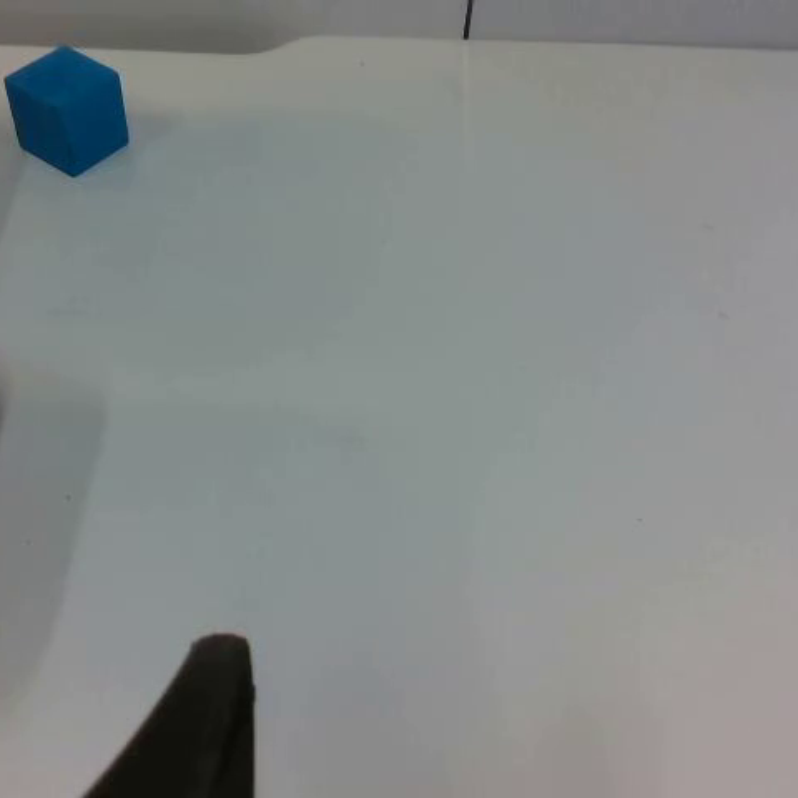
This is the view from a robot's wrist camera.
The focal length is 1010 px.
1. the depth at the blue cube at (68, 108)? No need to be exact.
59 centimetres
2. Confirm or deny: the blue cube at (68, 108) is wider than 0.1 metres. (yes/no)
No
